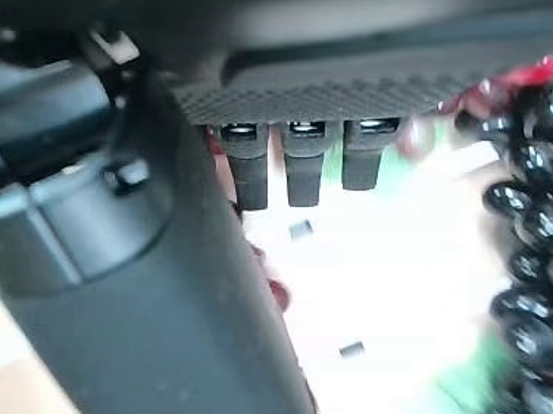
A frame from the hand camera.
Input: The spot at column 153, row 281 — depth?
[A] 33mm
[B] 124mm
[C] 64mm
Output: [C] 64mm
Input: Estimate the distance that separates the spot at column 153, row 281 and the spot at column 19, row 292.
Output: 20mm
Input: Say the depth of the spot at column 162, row 6.
[A] 120mm
[B] 180mm
[C] 53mm
[D] 80mm
Output: [C] 53mm
Input: Could you tell me how far apart the spot at column 200, row 333 and the spot at column 162, row 6 really are?
[A] 78mm
[B] 46mm
Output: [B] 46mm
Input: In this picture, how far from the camera is the spot at column 493, row 375?
[A] 532mm
[B] 308mm
[C] 178mm
[D] 921mm
Output: [C] 178mm
Input: Work out how far the spot at column 43, row 99 is from the camera's viewpoint.
[A] 37mm
[B] 57mm
Output: [B] 57mm
Input: If you measured straight from the spot at column 43, row 99 to the spot at column 493, row 375 with a ruler, what would you get?
[A] 186mm
[B] 103mm
Output: [A] 186mm
